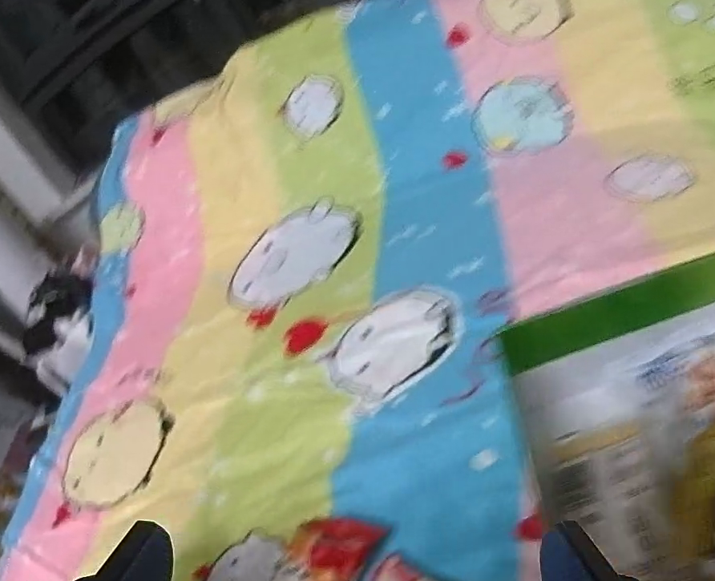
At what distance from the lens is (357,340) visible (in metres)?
0.388

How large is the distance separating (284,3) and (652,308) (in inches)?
47.36

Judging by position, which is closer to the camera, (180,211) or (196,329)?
(196,329)

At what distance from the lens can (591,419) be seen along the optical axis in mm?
235

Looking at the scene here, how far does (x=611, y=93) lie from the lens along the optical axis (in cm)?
45.9

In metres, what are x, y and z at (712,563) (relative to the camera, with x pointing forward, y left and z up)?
(0.132, -0.139, -0.096)

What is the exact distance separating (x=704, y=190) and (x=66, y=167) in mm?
1474

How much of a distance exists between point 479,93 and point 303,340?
1.108ft

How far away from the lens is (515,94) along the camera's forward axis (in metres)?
0.501

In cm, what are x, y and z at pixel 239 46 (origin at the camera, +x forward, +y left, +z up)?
(109.2, 28.2, 61.3)

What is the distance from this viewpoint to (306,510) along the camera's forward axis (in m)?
0.284

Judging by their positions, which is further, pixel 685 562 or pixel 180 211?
pixel 180 211

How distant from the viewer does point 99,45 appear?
3.450 ft

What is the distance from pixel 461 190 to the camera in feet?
1.600

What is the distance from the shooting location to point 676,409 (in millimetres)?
185

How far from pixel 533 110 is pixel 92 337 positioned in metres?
0.616

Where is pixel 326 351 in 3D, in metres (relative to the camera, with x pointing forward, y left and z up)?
(0.394, 0.025, -0.048)

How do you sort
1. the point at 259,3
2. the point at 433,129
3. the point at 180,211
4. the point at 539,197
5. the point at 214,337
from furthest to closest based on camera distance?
1. the point at 259,3
2. the point at 180,211
3. the point at 433,129
4. the point at 214,337
5. the point at 539,197

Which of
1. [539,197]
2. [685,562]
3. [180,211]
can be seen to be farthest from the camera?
[180,211]

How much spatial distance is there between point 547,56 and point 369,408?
43.1 cm

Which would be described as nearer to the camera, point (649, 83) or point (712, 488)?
point (712, 488)

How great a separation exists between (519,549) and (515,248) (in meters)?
0.243

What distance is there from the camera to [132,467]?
394mm
